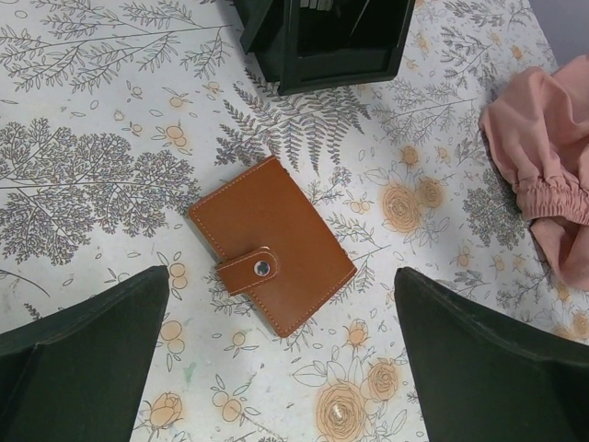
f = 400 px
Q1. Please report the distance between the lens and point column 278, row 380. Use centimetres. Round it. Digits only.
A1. 25

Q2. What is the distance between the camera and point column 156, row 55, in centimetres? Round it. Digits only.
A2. 28

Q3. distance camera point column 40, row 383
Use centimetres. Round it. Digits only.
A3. 7

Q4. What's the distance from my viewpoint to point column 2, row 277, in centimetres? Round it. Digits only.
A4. 21

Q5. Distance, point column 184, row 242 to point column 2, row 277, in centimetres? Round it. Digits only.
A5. 10

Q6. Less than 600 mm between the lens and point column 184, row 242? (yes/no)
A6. yes

